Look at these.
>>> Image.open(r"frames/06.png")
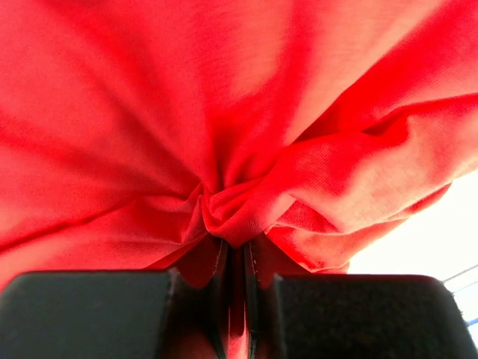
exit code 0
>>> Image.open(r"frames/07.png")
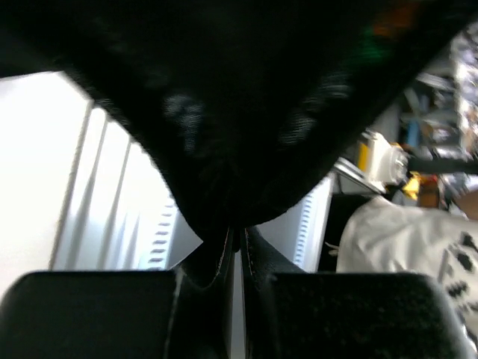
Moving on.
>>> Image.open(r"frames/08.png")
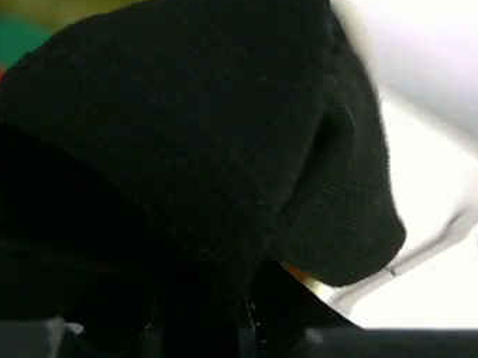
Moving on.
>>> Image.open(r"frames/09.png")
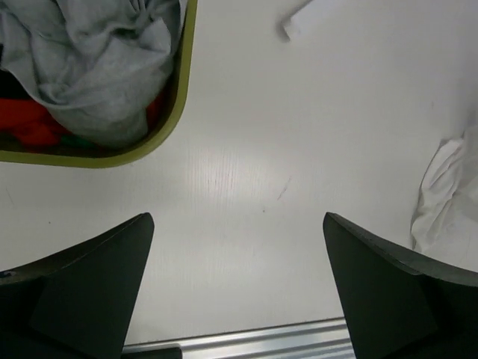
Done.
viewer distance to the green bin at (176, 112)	10.2 in.
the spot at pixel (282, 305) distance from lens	19.9 in.
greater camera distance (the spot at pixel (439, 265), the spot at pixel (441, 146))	The spot at pixel (441, 146).
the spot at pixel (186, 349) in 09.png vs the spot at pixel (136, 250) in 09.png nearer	The spot at pixel (136, 250) in 09.png.
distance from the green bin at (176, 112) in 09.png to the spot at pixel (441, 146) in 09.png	22.4 in.
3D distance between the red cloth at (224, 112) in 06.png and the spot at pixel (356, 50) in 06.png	2.0 in.
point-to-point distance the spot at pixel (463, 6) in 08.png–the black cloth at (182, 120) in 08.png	15.7 in.
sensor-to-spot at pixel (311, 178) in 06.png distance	4.2 in.
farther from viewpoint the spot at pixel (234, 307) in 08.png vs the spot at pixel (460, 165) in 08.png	The spot at pixel (460, 165) in 08.png.
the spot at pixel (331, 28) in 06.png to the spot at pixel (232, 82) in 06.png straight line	1.5 in.
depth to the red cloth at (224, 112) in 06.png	4.3 in.
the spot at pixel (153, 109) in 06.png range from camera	4.2 in.
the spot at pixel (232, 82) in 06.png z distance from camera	4.1 in.
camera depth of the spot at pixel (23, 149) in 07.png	9.4 in.
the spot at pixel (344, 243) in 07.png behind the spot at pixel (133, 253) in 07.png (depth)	27.9 in.
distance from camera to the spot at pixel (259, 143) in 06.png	4.4 in.
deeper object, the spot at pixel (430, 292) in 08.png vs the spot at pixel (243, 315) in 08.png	The spot at pixel (430, 292) in 08.png.
